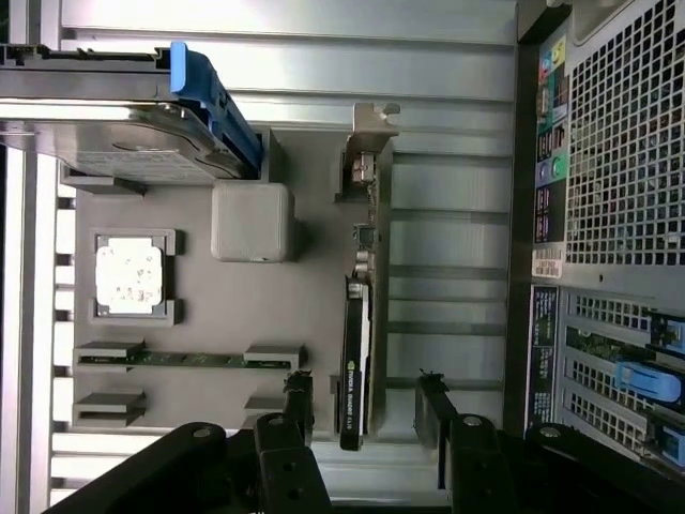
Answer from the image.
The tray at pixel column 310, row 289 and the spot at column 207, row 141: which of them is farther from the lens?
The tray at pixel column 310, row 289.
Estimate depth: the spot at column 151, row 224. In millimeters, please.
290 mm.
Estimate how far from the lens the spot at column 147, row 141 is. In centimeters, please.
17.5 cm.
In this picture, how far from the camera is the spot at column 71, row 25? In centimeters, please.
29.6 cm.
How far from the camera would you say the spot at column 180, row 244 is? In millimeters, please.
289 mm.
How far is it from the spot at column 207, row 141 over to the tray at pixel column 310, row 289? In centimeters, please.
13.8 cm.
